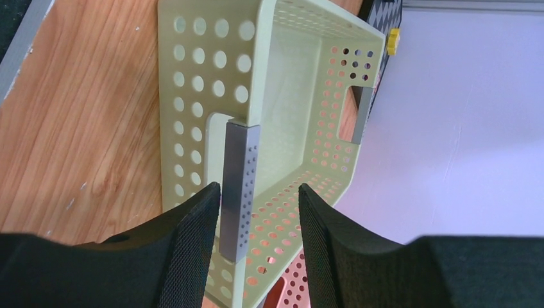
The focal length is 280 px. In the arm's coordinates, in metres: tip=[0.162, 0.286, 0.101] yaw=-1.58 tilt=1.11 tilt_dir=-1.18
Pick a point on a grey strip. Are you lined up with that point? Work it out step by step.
Grey strip: pixel (19, 42)
Where the gripper would land if it went straight down: (193, 166)
Offset right in the image ≈ -0.046 m
Offset up in the image ≈ 0.075 m
Image right, in the arm's axes = (cos(yaw), sin(yaw)) = (cos(-1.58), sin(-1.58)) = (-0.009, -1.000)
Image up, in the arm's axes = (-sin(yaw), cos(yaw)) = (1.000, -0.009)
Move = offset right × image right + offset up × image up = -0.046 × (-0.009, -1.000) + 0.075 × (1.000, -0.009) = (0.075, 0.045) m
New position = tip + move = (0.162, 0.286) + (0.075, 0.045) = (0.237, 0.331) m
Distance to move = √(0.075² + 0.045²) = 0.087 m
Lined up (within 0.02 m)? 0.087 ≥ 0.02, so no
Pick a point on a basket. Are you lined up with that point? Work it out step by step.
Basket: pixel (265, 59)
Where the gripper would land if it went straight down: (193, 166)
Offset right in the image ≈ 0.012 m
Offset up in the image ≈ 0.065 m
Image right, in the arm's axes = (cos(yaw), sin(yaw)) = (cos(-1.58), sin(-1.58)) = (-0.009, -1.000)
Image up, in the arm's axes = (-sin(yaw), cos(yaw)) = (1.000, -0.009)
Move = offset right × image right + offset up × image up = 0.012 × (-0.009, -1.000) + 0.065 × (1.000, -0.009) = (0.065, -0.013) m
New position = tip + move = (0.162, 0.286) + (0.065, -0.013) = (0.227, 0.273) m
Distance to move = √(0.065² + (-0.013)²) = 0.066 m
Lined up (within 0.02 m)? 0.066 ≥ 0.02, so no
